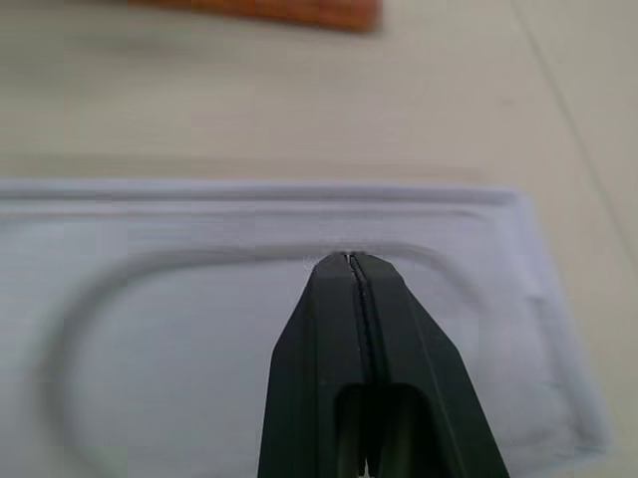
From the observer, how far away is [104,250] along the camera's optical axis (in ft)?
0.362

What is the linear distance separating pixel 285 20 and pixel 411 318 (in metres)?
0.165

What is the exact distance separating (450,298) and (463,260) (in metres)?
0.017

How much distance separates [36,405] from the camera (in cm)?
9.4

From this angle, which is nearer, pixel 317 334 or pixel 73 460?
pixel 317 334

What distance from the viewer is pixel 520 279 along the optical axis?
0.154m

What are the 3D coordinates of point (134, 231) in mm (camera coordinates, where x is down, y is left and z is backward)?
(-2, 53, -115)

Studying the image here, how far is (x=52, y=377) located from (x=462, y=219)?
0.141 m

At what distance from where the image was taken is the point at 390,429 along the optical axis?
0.060 meters

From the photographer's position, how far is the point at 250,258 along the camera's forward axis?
119mm

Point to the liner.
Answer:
(151, 348)

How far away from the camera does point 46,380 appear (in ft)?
0.315

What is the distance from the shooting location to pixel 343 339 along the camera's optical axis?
0.064 metres

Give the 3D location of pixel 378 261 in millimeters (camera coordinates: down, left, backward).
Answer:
(5, -14, -85)

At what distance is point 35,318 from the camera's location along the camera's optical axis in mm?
100

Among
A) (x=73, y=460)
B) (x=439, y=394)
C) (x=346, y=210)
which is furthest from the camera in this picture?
(x=346, y=210)

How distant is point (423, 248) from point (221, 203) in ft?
0.234

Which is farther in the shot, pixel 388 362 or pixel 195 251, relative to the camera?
pixel 195 251
